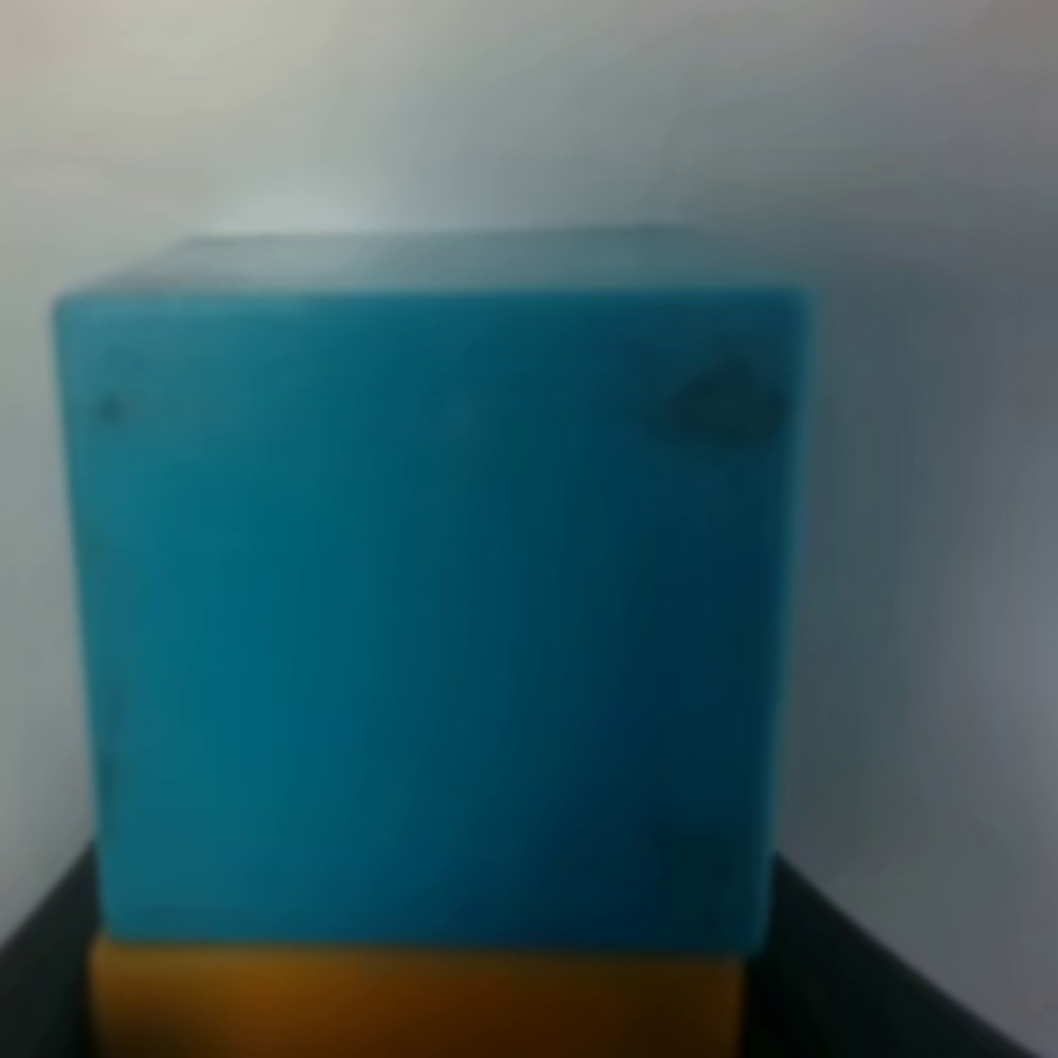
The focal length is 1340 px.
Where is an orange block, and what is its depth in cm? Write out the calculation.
Location: (417, 1003)
Endpoints: (89, 995), (741, 995)
Span in pixels = 741 − 89 = 652 px
True span ≈ 4.3 cm
Depth = focal length × true span ÷ span in pixels = 1340 × 4.3 ÷ 652 = 8.8 cm
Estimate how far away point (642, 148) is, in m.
0.114
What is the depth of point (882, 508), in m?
0.122
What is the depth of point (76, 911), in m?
0.098
